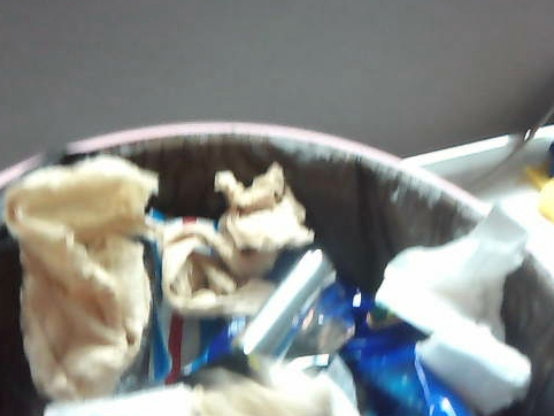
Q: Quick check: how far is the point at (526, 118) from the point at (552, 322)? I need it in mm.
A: about 663 millimetres
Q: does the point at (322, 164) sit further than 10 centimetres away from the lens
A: yes
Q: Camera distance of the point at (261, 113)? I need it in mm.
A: about 548 millimetres
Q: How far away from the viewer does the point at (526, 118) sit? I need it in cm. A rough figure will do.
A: about 77 centimetres
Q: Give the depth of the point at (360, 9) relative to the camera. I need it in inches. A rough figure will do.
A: about 21 inches
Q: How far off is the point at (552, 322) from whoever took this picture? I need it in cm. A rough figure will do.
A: about 19 centimetres
